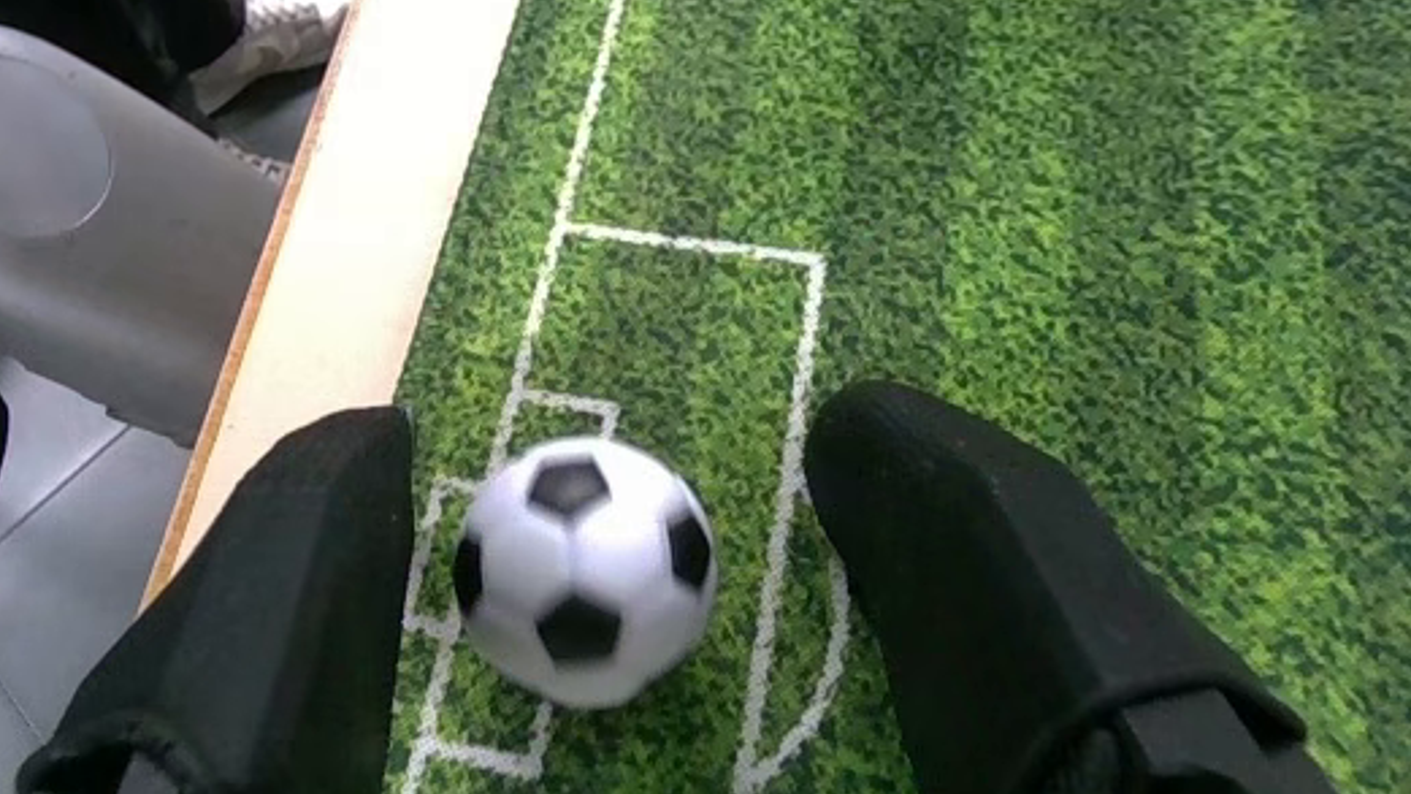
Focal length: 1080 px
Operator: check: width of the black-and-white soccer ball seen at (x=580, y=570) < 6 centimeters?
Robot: Yep.
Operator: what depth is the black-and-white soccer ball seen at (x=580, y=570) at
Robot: Around 8.6 centimeters.
